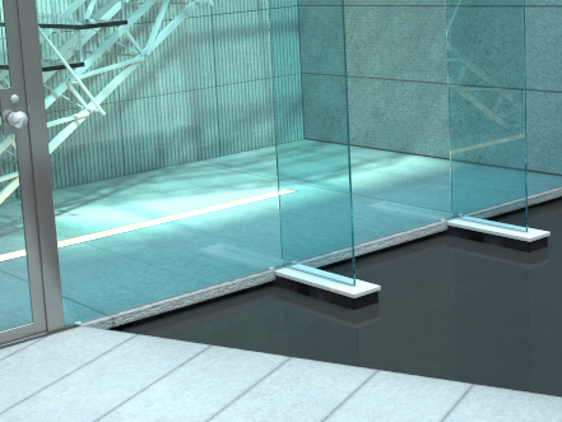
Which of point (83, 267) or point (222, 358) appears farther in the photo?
point (83, 267)

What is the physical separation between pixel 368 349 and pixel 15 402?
110 cm

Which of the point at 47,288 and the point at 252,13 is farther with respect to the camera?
the point at 252,13

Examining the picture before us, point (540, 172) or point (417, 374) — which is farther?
point (540, 172)

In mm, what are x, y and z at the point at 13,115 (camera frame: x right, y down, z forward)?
(-817, -291, 3389)

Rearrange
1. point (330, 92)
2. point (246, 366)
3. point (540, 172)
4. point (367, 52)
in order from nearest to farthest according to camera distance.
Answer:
point (246, 366), point (330, 92), point (367, 52), point (540, 172)

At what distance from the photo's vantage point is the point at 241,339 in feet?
12.0

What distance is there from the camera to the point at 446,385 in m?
3.09

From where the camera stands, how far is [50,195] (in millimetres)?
3544

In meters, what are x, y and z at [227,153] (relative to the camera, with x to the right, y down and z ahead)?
(-0.19, -0.20, 4.00)

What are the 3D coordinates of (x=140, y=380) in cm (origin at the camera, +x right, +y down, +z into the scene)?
(-40, 48, 320)

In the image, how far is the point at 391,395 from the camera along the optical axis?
3.03 m

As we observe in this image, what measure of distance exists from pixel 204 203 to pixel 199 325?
44 cm

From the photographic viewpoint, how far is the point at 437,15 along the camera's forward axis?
4605mm

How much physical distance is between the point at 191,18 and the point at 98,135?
1.75ft

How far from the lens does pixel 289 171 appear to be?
162 inches

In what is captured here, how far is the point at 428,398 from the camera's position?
301cm

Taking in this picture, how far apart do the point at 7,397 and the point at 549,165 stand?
2981mm

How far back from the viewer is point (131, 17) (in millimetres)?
3651

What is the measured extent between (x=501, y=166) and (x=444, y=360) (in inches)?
53.8

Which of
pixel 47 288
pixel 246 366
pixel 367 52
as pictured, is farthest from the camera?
pixel 367 52

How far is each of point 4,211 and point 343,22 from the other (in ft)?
4.17

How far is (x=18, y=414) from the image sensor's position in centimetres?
299
